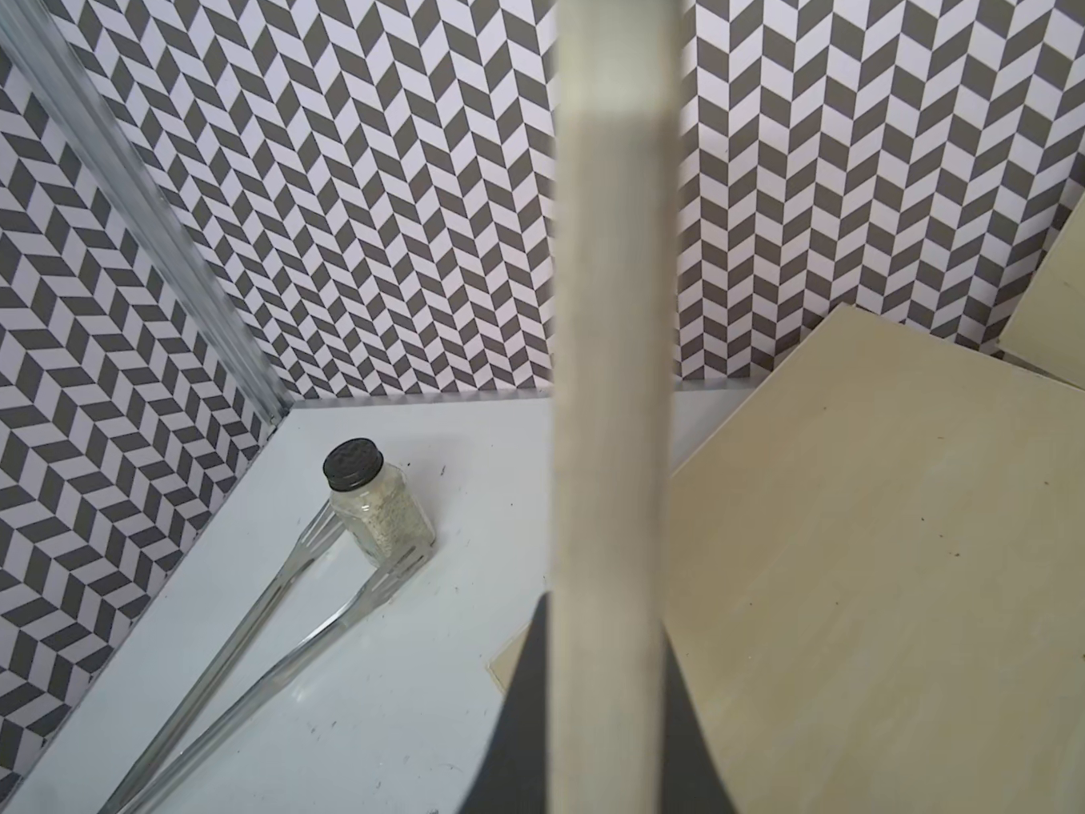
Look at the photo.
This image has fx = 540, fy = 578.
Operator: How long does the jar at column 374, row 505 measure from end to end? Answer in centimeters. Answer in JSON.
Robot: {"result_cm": 10.2}
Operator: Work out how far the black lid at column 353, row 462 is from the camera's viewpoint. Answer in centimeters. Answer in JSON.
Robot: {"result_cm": 43.5}
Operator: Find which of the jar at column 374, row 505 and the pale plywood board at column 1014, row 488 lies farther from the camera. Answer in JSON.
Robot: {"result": "jar"}
